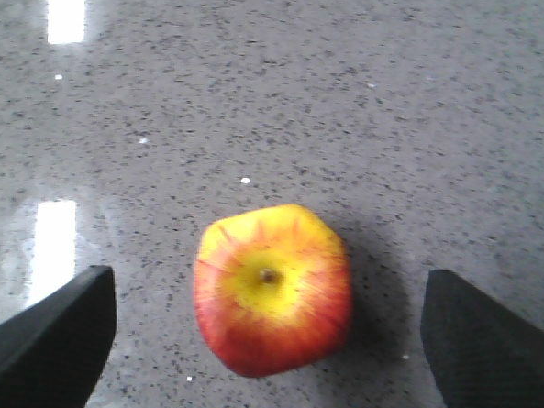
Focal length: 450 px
Q1. Guess how far point (x=17, y=374) is from the lens.
a: 0.157m
b: 0.074m
A1. b

Q2. In terms of depth, which comes first from the camera: point (x=535, y=333) or point (x=304, y=107)?
a: point (x=304, y=107)
b: point (x=535, y=333)
A2. b

Q3. From the camera, how far is point (x=58, y=344)?
a: 0.138m
b: 0.086m
A3. b

Q4. How far does point (x=203, y=99) lie from the point of view of this shot?
a: 0.157m
b: 0.262m
A4. b

Q5. Estimate, in the real 3D scene, the distance from point (x=17, y=374) to point (x=304, y=107).
a: 0.063m
b: 0.115m
c: 0.210m
A5. c

Q6. Find the real distance, not the image one, between point (x=76, y=61) and point (x=58, y=344).
a: 0.120m
b: 0.231m
c: 0.062m
d: 0.032m
A6. b

